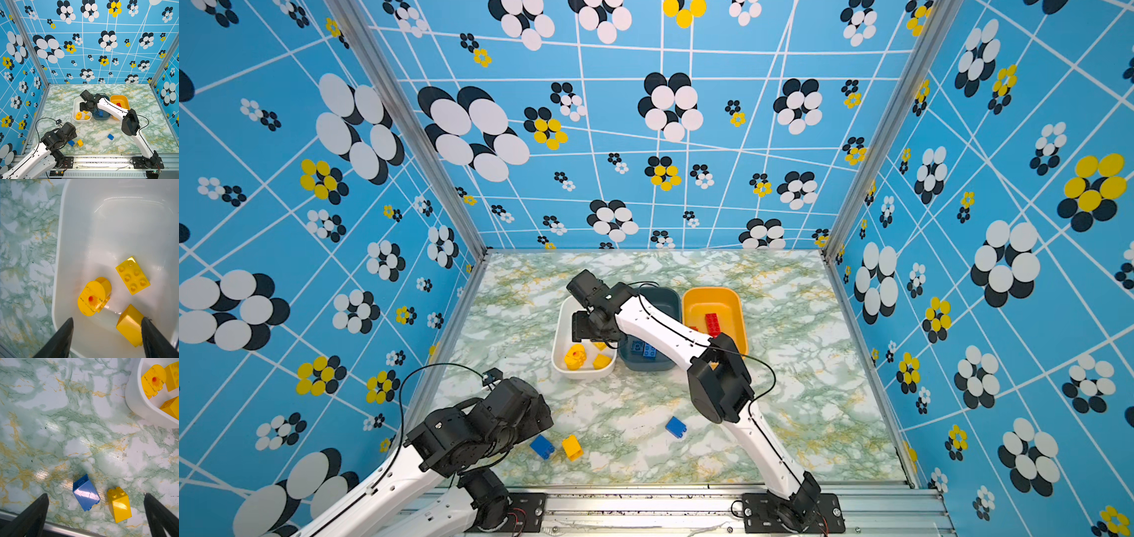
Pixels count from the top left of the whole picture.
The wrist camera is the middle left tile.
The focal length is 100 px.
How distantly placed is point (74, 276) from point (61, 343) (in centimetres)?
12.5

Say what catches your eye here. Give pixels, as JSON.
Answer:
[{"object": "cube", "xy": [129, 325]}]

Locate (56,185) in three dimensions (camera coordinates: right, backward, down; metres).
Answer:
(-0.068, -0.223, -0.165)

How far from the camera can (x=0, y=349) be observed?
1.409 feet

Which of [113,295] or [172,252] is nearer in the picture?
[172,252]

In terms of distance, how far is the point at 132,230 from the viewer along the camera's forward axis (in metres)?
0.15

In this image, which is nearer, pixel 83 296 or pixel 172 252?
pixel 172 252

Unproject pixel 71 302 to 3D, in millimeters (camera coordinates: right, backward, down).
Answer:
(-31, -201, 61)

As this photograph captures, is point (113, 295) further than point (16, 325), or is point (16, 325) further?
point (16, 325)

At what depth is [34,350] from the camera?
335 millimetres

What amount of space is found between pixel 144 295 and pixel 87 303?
3.84 inches

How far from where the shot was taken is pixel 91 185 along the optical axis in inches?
5.47

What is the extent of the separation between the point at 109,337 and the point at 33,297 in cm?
23.1

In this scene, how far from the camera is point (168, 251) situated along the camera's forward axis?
5.06 inches

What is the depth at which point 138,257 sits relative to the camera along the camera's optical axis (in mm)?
153

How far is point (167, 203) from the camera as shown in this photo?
0.393 ft

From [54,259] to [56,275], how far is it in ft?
0.34

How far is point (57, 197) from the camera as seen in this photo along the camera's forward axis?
0.23 meters
